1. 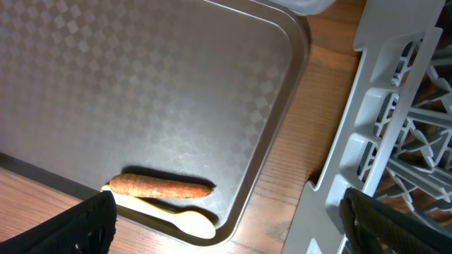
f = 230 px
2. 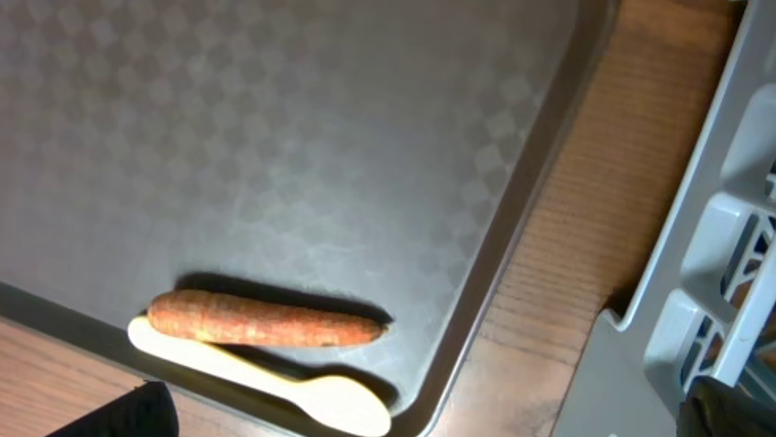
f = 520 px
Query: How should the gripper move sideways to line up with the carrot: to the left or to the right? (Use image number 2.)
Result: left
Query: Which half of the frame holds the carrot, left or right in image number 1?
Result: left
